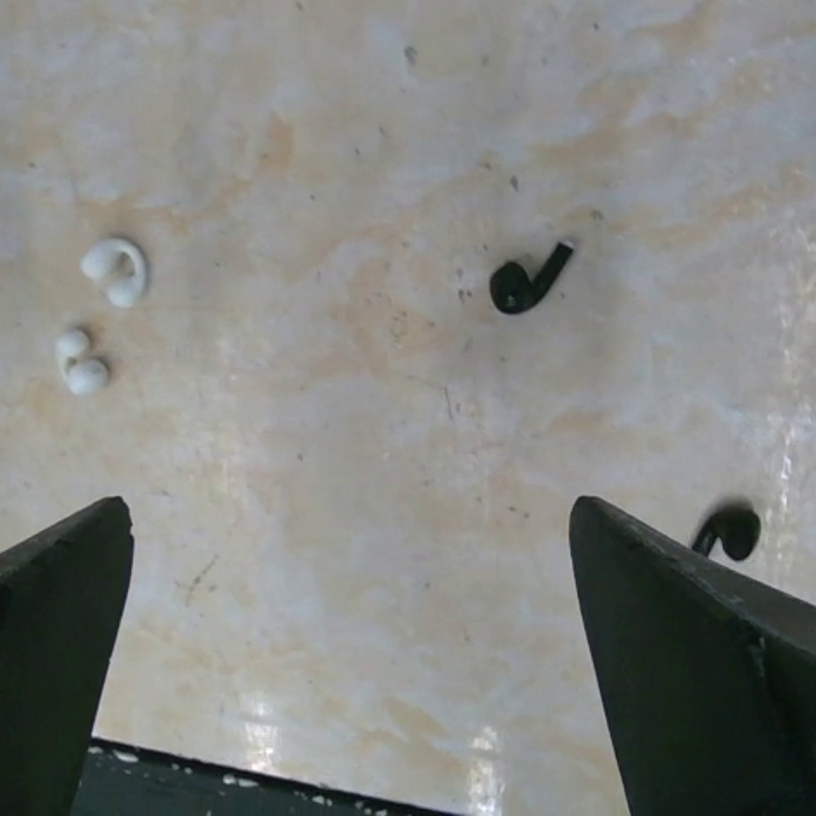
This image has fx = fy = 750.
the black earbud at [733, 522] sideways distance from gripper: 12.7 centimetres right
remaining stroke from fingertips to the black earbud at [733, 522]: 5.1 centimetres
